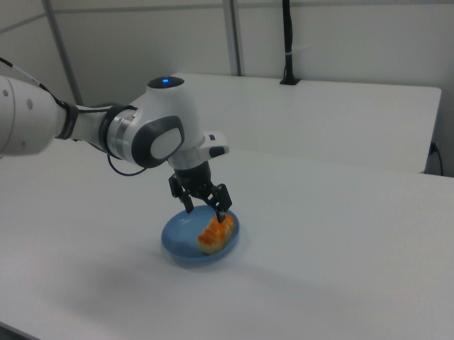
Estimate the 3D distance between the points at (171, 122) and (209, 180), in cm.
19.2
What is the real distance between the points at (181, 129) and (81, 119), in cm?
17.9
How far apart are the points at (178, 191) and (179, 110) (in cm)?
26.9
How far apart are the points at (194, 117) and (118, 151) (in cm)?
15.5
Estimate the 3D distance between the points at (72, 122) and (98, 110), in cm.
6.8
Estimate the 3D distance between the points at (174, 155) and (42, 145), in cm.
29.1
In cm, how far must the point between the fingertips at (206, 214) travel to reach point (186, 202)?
5.4
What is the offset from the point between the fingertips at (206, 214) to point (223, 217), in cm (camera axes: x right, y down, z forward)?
4.0, 0.2, -4.3
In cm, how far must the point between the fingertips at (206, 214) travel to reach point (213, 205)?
7.1
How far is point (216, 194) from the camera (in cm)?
90.9
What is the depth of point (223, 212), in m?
0.959
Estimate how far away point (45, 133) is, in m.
0.597
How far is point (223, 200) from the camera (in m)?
0.919
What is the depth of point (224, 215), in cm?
96.2
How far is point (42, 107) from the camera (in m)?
0.588
